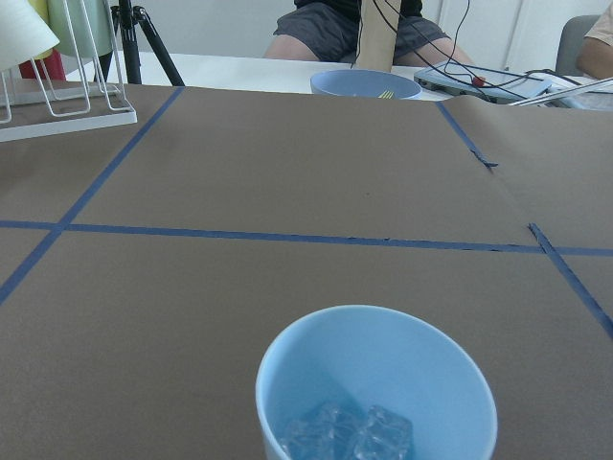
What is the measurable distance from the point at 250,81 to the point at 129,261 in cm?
87.0

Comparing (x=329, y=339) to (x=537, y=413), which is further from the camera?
(x=537, y=413)

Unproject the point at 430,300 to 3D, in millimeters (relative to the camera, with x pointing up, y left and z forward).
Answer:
(-47, -85, 308)

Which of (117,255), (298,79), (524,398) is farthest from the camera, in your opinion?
(298,79)

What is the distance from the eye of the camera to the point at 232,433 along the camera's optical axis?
0.717ft

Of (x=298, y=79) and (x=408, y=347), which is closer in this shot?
(x=408, y=347)

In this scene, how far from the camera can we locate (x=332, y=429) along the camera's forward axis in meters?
0.182

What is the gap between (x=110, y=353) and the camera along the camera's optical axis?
25.6cm

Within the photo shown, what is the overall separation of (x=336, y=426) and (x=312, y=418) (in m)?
0.010

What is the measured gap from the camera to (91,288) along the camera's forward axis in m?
0.300

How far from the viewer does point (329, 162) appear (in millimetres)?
487

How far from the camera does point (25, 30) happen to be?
0.452 metres

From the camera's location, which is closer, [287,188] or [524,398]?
[524,398]

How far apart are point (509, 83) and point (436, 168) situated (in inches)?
30.17

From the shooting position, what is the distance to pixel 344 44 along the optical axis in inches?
55.74

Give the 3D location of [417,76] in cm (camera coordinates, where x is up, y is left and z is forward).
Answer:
(40.7, -28.6, 115.8)

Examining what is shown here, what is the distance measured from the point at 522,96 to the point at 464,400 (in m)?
1.025

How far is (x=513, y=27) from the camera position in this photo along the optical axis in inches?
94.34

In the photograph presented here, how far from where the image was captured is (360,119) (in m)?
0.611

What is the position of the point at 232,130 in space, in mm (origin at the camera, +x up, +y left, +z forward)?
(126, 92, 551)

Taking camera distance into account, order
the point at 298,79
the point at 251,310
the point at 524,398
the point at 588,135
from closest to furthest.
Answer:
1. the point at 524,398
2. the point at 251,310
3. the point at 588,135
4. the point at 298,79

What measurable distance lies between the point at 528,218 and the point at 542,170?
0.410ft

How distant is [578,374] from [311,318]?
186 millimetres
